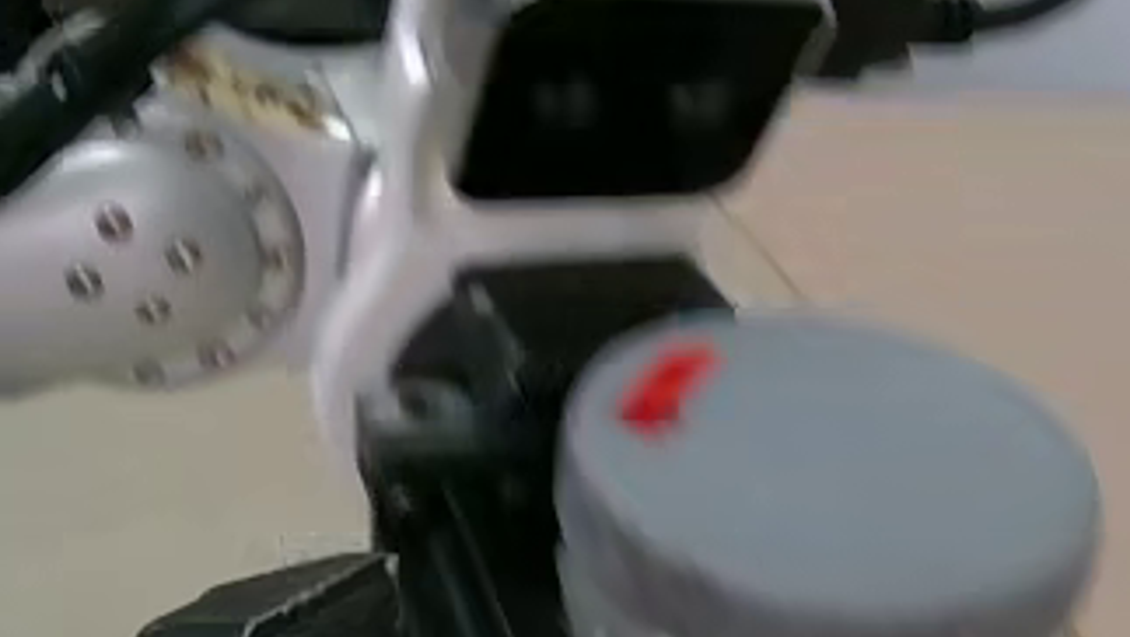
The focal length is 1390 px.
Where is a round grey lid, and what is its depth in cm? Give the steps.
Position in the image: (816, 495)
Edge pixels: (564, 438), (1090, 570)
Size in pixels = sqrt((1090 - 564)^2 + (570 - 438)^2) = 542 px
True size: about 4.9 cm
Distance from the camera = focal length * true size / size in pixels = 1390 * 4.9 / 542 = 12.6 cm
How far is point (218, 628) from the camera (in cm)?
7.7
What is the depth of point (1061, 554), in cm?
11.5
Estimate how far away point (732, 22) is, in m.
0.150
